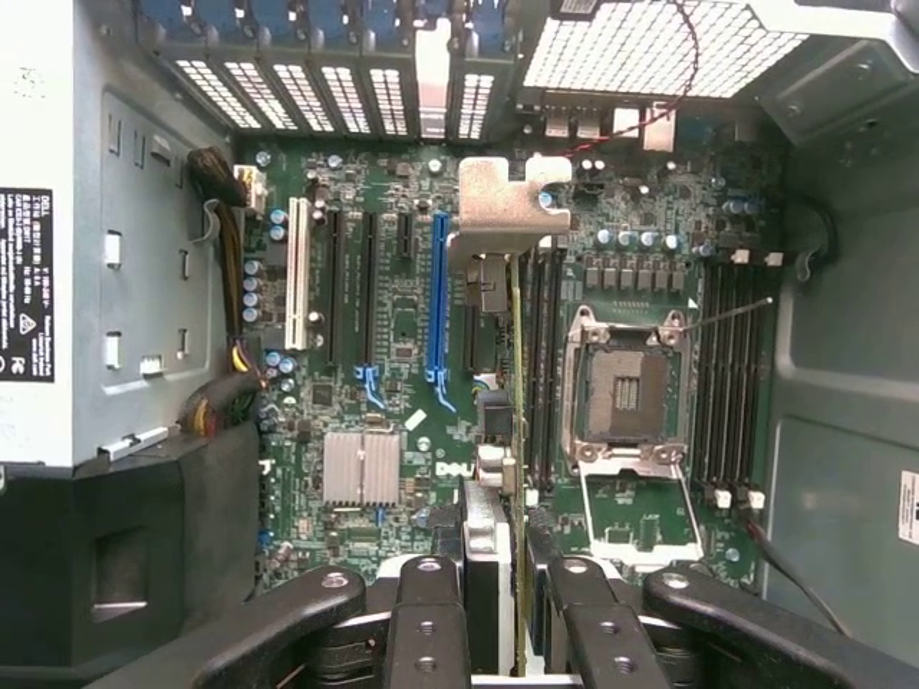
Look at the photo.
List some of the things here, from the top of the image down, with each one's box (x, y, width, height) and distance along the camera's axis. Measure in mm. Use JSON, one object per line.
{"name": "green motherboard", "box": [243, 122, 540, 465], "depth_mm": 335}
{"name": "silver heatsink", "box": [323, 432, 78, 75], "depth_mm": 333}

